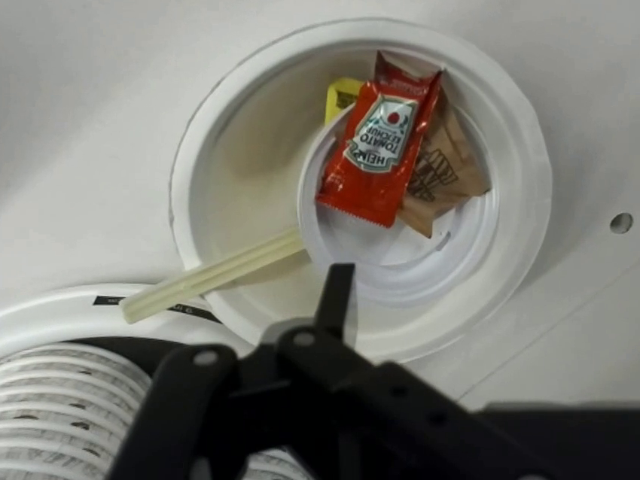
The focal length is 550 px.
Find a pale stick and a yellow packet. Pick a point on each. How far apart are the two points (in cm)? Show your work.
Pale stick: at (233, 265), depth: about 21.8 cm
Yellow packet: at (341, 95), depth: about 22.9 cm
Difference across the image: about 8.1 cm
Depth difference = 22.9 - 21.8 = 1.1 cm
Total distance = sqrt(difference across the image^2 + depth difference^2) = sqrt(8.1^2 + 1.1^2) = 8.2 cm
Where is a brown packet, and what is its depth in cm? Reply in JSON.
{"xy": [455, 164], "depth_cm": 23.1}
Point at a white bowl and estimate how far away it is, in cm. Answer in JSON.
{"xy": [525, 187], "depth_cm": 23.4}
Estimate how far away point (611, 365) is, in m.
0.36
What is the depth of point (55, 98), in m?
0.23
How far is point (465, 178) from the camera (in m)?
0.24
